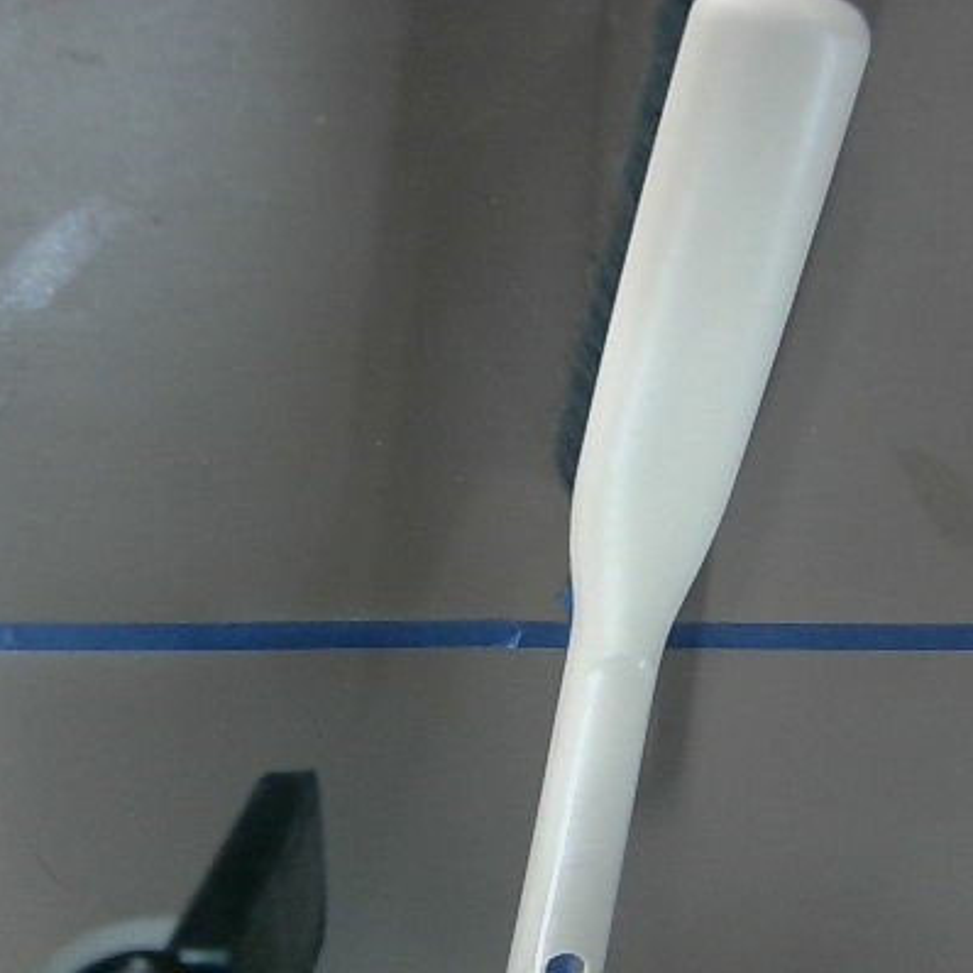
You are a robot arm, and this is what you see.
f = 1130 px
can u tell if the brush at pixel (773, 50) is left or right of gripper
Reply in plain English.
With respect to the fingers, the brush at pixel (773, 50) is located on the right.
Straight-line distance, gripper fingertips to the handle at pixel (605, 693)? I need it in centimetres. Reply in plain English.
From the fingertips, the distance to the handle at pixel (605, 693) comes to 12.4 cm.
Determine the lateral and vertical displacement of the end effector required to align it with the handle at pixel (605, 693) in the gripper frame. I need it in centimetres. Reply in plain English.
The alignment correction needed for the handle at pixel (605, 693) in the gripper's own frame is 0.5 cm left and 3.2 cm down.
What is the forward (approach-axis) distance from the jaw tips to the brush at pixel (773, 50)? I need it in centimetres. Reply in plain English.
The along-axis distance from the fingertips to the brush at pixel (773, 50) works out to 7.8 cm.
